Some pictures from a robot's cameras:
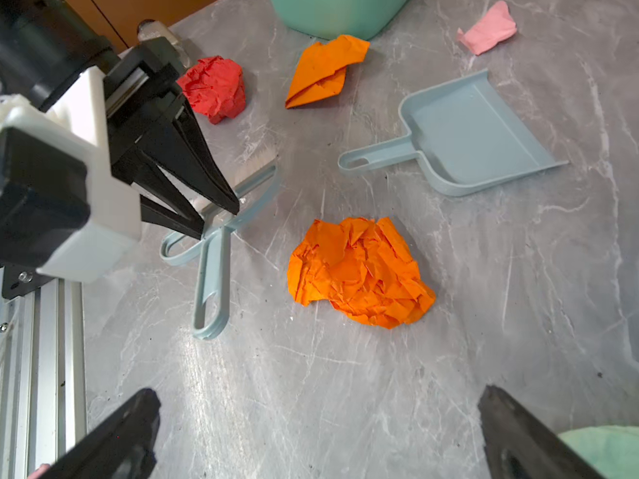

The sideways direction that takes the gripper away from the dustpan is left.
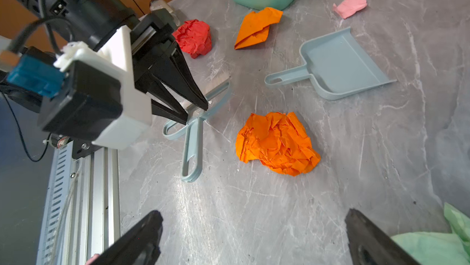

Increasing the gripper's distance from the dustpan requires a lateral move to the left.
